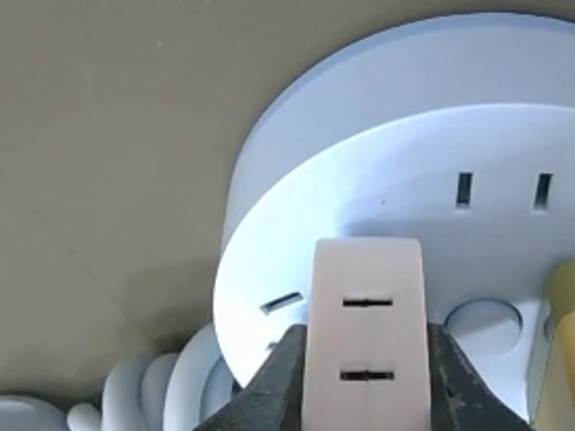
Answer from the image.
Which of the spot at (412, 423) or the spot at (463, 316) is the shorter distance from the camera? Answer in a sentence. Comparing the spot at (412, 423) with the spot at (463, 316), the nearer to the camera is the spot at (412, 423).
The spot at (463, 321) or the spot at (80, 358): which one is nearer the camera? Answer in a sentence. The spot at (463, 321) and the spot at (80, 358) differ in depth, and the closer of them is the spot at (463, 321).
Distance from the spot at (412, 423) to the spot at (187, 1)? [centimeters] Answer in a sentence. A straight line from the spot at (187, 1) to the spot at (412, 423) would be 8 centimeters long.
